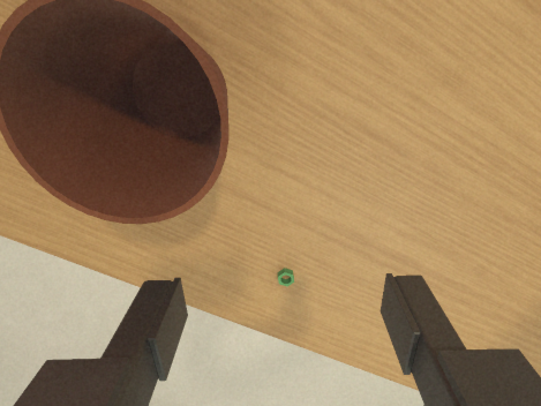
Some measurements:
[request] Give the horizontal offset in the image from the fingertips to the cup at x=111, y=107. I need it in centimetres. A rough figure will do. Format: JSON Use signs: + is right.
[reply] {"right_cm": -10}
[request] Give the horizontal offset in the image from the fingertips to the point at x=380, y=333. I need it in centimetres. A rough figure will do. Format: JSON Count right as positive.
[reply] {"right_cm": 9}
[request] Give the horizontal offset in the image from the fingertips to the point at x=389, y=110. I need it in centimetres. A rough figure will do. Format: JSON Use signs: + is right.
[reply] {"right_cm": 7}
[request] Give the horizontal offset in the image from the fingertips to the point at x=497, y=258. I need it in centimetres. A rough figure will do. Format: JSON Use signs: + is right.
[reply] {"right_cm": 18}
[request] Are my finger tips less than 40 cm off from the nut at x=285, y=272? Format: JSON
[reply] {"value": true}
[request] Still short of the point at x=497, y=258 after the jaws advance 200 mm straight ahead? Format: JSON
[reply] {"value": false}
